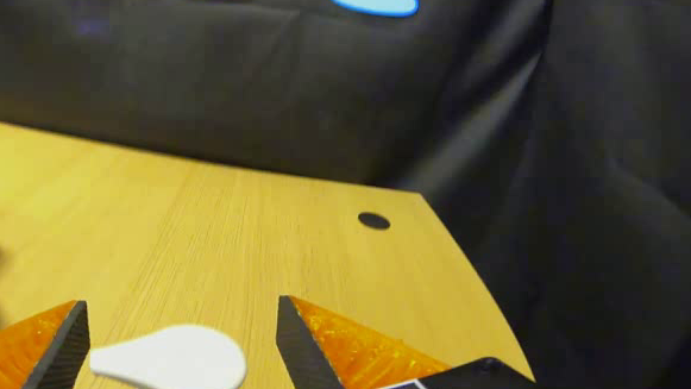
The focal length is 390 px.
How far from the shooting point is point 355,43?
2.185ft

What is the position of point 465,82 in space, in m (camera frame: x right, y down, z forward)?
(0.281, -0.251, 0.782)

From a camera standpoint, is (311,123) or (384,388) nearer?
(384,388)

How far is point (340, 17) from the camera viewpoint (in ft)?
2.091

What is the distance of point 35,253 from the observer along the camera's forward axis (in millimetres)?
327

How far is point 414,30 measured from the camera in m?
0.686

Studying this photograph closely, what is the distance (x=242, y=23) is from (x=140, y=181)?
1.191 feet

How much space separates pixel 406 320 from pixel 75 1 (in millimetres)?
789

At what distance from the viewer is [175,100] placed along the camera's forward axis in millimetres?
623

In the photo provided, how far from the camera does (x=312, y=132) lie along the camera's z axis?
722 millimetres

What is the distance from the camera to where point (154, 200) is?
51.7 centimetres

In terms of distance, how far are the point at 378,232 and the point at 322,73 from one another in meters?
0.334

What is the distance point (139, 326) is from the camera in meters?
0.317

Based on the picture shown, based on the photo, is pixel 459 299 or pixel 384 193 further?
pixel 384 193

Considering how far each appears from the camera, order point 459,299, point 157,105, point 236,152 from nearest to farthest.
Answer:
point 459,299
point 157,105
point 236,152

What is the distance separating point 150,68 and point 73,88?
16.6 centimetres

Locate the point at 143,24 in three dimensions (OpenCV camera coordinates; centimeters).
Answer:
(-33.8, -34.4, 54.1)

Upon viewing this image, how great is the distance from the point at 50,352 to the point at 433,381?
116 mm

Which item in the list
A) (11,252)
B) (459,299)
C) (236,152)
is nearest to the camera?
(11,252)

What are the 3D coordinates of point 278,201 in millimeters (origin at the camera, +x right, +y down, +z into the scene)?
(-110, 13, 631)

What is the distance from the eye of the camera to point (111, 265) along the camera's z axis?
1.214 ft

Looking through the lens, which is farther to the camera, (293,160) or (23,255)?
(293,160)

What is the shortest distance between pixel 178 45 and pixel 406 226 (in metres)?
0.544
